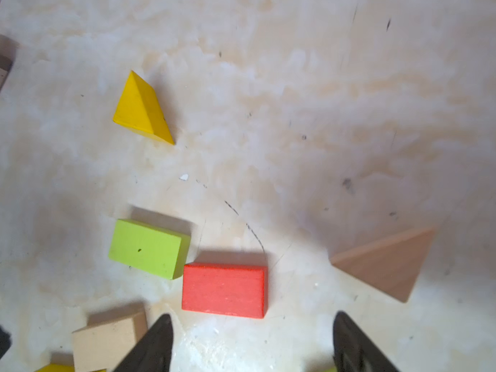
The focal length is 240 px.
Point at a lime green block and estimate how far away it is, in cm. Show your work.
Pixel: (150, 248)
Edge pixels: (112, 239), (185, 259)
Apparent span = √((185 - 112)² + (259 - 239)²) = 76 px
Physical span ≈ 5.9 cm
Depth = focal length × physical span / apparent span = 240 × 5.9 / 76 = 18.6 cm
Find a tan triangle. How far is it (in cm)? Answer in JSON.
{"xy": [385, 263], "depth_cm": 12.6}
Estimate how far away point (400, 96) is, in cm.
16.3
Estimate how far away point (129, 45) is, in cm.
22.3
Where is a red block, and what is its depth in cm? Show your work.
Pixel: (222, 288)
Edge pixels: (183, 288), (267, 292)
Apparent span = √((267 - 183)² + (292 - 288)²) = 84 px
Physical span ≈ 5.8 cm
Depth = focal length × physical span / apparent span = 240 × 5.8 / 84 = 16.6 cm
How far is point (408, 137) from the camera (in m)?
0.159
